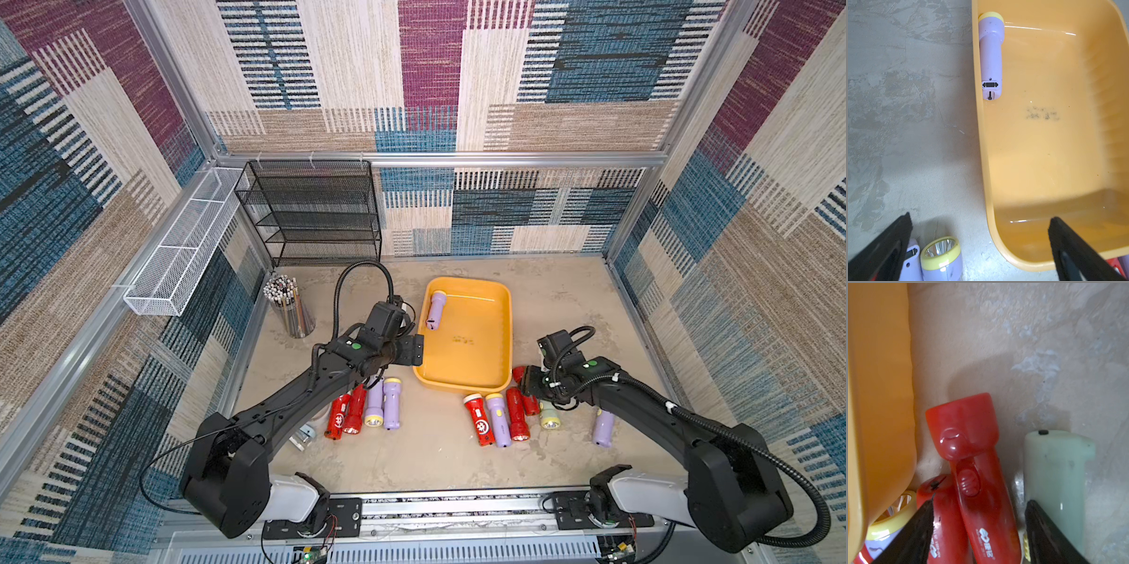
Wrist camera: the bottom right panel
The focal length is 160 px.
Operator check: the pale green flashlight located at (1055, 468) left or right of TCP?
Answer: Right.
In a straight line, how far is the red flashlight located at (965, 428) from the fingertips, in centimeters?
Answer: 4.8 cm.
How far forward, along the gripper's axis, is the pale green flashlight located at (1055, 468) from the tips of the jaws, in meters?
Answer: 0.006 m.
